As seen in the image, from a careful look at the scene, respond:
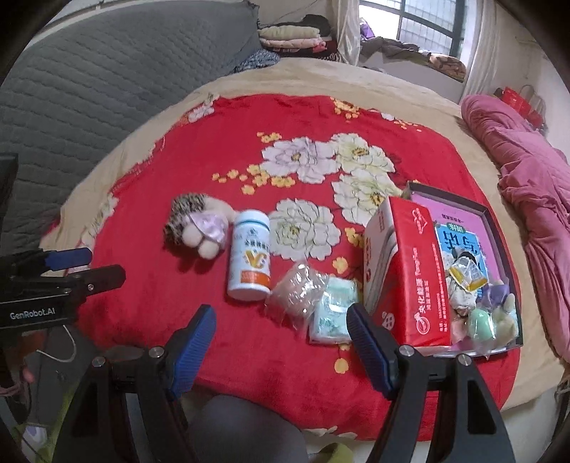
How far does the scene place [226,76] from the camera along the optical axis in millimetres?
866

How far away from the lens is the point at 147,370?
0.060 meters

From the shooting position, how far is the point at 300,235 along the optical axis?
30.2 centimetres

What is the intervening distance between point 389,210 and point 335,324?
0.141 metres

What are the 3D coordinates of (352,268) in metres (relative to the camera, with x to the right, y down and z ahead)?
(0.092, 0.025, 0.277)

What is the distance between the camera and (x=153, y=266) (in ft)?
0.904

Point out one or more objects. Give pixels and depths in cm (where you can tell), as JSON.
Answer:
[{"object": "white bottle", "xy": [251, 255], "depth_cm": 24.6}, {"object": "crumpled pink quilt", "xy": [527, 178]}, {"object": "red floral blanket", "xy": [303, 118], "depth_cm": 51.1}, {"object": "dark tray", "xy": [492, 221]}, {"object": "grey quilted headboard", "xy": [89, 89]}, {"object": "plush hedgehog", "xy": [198, 228], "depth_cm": 24.4}]

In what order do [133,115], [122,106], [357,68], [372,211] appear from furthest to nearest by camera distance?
1. [357,68]
2. [133,115]
3. [122,106]
4. [372,211]

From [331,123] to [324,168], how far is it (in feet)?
0.670

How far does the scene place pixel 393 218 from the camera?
22.0cm

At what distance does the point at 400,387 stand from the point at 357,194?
1.114ft

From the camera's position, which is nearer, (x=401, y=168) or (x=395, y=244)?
(x=395, y=244)

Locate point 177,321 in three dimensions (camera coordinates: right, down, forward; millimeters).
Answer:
(-131, 90, 238)

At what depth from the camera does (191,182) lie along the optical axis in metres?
0.373

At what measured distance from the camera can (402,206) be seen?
228 mm

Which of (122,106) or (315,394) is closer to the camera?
(315,394)

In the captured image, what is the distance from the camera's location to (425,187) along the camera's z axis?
0.338m

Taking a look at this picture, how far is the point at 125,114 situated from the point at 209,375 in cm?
81.6
